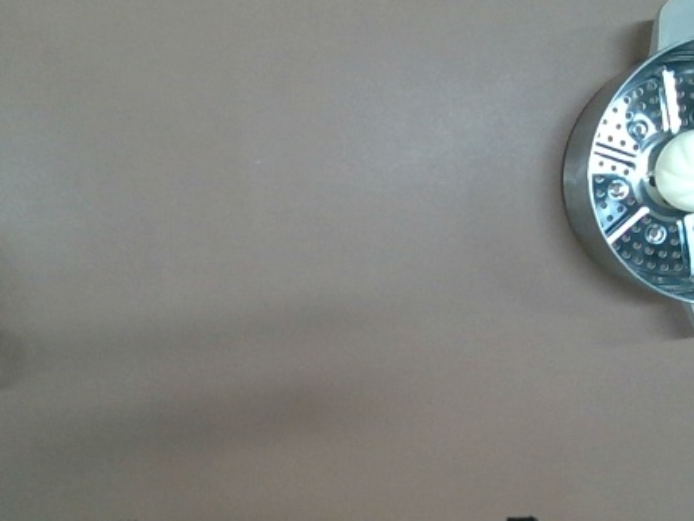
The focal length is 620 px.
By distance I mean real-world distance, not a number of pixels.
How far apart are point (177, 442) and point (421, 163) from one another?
0.39 m

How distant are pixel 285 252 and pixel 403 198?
0.430 feet

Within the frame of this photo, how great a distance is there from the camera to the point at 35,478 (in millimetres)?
668

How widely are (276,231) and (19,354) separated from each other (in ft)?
1.00

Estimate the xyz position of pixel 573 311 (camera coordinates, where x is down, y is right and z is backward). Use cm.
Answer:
(5.3, 23.3, -62.3)

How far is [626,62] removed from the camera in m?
0.60

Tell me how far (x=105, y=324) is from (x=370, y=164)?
1.053 ft

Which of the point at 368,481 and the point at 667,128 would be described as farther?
the point at 368,481

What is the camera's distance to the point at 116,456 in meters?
0.66

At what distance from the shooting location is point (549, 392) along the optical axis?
0.63m

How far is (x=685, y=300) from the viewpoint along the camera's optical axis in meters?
0.56

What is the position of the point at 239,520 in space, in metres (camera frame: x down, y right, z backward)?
(0.285, -0.118, -0.660)

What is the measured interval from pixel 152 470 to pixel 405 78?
48.9 centimetres

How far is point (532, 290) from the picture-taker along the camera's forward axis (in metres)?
0.62

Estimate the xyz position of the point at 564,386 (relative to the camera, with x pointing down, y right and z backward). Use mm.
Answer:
(132, 228, -630)

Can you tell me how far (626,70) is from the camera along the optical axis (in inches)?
23.51

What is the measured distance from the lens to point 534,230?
0.62 meters

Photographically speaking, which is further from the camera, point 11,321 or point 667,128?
point 11,321

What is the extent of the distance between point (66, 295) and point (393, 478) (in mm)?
396

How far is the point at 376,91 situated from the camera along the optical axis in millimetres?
616

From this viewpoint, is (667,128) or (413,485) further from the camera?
(413,485)
